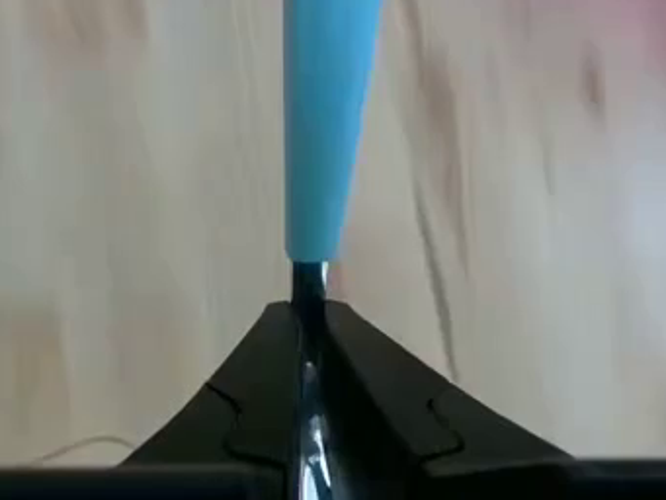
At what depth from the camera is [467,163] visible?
0.265 m

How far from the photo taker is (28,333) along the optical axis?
0.213 meters

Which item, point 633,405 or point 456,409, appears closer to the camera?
point 456,409

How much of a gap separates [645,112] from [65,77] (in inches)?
9.22

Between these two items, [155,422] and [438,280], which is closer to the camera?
[155,422]

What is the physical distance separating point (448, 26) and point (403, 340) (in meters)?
0.130

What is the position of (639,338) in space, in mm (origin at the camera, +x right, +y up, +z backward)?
(123, -36, -272)

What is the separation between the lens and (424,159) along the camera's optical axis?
260 mm

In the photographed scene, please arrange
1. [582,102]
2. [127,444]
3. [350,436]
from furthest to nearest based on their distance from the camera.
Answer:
[582,102]
[127,444]
[350,436]

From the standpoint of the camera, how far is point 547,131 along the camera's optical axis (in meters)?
0.276

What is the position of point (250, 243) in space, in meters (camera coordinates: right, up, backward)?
(-0.031, 0.003, -0.237)

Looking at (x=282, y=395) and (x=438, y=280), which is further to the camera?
(x=438, y=280)

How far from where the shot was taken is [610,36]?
0.286m

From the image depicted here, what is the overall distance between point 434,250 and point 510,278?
33mm

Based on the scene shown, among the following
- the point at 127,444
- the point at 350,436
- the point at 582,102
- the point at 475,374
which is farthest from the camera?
the point at 582,102

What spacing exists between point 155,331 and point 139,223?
0.130ft

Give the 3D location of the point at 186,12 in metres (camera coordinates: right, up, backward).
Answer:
(-0.057, 0.092, -0.239)

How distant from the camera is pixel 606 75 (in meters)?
0.285

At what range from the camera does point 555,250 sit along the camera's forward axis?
269 millimetres

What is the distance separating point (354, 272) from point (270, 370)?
0.165 m

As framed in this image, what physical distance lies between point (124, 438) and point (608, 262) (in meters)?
0.203

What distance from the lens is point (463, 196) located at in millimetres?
263

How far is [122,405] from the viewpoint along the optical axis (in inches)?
8.60
